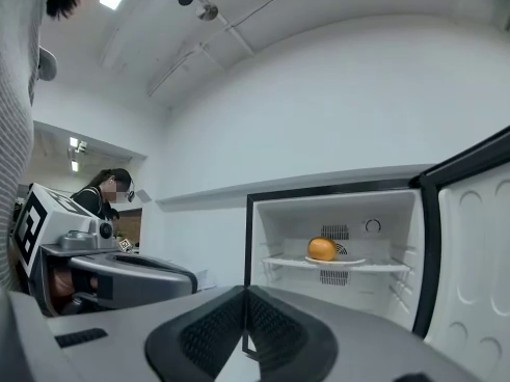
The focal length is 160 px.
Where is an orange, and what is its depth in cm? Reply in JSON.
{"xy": [323, 249], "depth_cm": 34.5}
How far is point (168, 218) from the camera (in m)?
2.025
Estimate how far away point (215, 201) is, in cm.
153.7
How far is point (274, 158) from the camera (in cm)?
112.5
